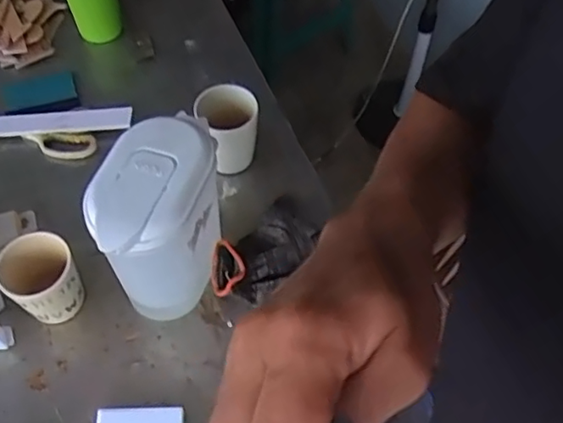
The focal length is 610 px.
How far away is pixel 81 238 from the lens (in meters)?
0.717

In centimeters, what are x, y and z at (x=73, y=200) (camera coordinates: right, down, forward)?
(-26.0, -1.4, 74.6)

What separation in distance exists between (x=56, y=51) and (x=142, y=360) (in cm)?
51.8

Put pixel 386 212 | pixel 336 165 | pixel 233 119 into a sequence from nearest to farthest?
1. pixel 386 212
2. pixel 233 119
3. pixel 336 165

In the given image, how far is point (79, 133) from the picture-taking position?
0.804 meters

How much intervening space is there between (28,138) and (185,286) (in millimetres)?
357

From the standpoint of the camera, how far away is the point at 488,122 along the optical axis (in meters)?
0.323

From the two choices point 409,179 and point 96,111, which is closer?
point 409,179

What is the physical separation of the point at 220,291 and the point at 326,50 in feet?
4.126

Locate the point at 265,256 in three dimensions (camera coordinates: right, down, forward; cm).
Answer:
(-1.8, 5.1, 67.4)

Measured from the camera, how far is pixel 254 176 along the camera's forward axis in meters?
0.788

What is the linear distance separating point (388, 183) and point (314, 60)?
149.2cm

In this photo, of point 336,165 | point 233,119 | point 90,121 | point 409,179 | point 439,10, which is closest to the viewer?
point 409,179

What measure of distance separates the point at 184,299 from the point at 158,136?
180 mm

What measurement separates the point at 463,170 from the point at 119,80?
676mm

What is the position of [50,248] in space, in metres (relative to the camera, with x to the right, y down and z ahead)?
(-0.244, 0.039, 0.629)

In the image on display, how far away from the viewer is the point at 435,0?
1419 millimetres

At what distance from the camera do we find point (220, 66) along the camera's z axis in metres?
0.902

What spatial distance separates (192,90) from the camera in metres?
0.899

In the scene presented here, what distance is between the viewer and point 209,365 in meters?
0.638

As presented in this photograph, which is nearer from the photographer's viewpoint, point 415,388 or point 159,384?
point 415,388

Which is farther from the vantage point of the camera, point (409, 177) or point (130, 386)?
point (130, 386)

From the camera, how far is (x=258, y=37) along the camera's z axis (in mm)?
1616
